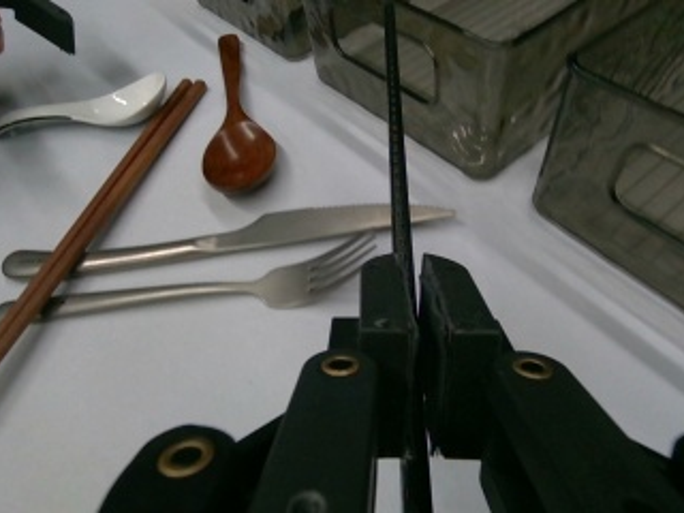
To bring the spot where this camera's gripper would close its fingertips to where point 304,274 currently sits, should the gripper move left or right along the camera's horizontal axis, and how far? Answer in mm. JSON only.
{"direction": "left", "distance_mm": 31}

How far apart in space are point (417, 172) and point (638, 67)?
0.112 metres

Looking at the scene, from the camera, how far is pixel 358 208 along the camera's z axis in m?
0.232

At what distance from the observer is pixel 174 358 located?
0.672 ft

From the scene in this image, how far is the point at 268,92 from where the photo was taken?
31.4cm

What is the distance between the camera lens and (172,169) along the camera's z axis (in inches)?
11.05

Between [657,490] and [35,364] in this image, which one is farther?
[35,364]

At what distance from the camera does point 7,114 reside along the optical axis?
342 mm

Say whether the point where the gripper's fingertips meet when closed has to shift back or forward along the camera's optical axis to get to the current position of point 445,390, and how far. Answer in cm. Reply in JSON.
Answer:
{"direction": "back", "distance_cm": 3.8}

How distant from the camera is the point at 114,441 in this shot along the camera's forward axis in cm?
18.6

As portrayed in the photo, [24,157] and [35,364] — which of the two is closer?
[35,364]

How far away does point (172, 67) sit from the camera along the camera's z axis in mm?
352

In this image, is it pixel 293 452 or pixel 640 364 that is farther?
pixel 640 364

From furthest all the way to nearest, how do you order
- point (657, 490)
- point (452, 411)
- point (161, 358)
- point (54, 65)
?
1. point (54, 65)
2. point (161, 358)
3. point (452, 411)
4. point (657, 490)

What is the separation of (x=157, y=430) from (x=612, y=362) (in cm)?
18.0

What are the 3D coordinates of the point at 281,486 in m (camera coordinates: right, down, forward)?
(-0.006, 0.024, 0.048)

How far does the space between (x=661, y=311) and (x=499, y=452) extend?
0.158 m

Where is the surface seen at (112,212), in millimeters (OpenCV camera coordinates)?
(-125, -24, 259)

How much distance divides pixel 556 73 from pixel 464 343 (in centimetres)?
19.3

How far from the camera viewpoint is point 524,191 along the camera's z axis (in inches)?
9.08

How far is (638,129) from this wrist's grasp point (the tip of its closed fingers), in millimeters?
108

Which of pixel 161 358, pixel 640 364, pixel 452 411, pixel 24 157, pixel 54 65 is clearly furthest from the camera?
pixel 54 65

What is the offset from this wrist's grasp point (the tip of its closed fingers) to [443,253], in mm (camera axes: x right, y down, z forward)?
(34, -8, 104)

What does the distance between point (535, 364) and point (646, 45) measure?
19.6 cm

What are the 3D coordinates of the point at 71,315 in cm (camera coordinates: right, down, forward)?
(-12.8, 2.8, 22.5)

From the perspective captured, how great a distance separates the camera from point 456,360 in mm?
72

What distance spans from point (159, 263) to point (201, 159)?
0.078 metres
